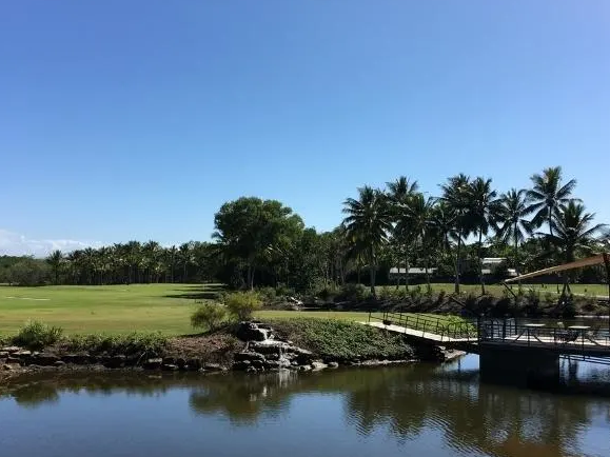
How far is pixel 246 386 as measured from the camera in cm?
2804

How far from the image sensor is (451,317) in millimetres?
47443

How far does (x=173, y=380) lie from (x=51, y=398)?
5827mm

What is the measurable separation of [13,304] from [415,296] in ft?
131

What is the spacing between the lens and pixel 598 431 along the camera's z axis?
19703 millimetres

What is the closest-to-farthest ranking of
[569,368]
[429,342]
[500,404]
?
[500,404] → [569,368] → [429,342]

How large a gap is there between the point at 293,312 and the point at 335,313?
16.5 ft

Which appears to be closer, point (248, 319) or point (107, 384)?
point (107, 384)

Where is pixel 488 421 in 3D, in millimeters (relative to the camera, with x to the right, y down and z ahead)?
(6747, 7116, 21228)

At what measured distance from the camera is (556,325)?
29.9 meters

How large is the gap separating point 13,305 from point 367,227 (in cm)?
3600

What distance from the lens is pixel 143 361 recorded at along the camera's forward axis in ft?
105

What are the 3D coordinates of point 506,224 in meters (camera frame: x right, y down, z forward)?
(23.57, -0.42, 67.78)

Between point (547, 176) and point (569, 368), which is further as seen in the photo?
point (547, 176)

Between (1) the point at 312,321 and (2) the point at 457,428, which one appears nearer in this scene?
(2) the point at 457,428

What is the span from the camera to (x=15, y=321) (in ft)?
125

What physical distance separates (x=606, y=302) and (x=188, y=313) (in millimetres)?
42620

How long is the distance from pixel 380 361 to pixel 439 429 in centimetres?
1462

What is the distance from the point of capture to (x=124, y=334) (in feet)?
112

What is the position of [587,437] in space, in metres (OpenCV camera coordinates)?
(9.40, 6.96, 19.05)

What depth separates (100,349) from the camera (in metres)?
32.6

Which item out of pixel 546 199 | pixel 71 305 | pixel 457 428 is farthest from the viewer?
pixel 546 199

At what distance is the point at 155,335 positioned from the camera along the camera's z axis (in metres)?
33.7
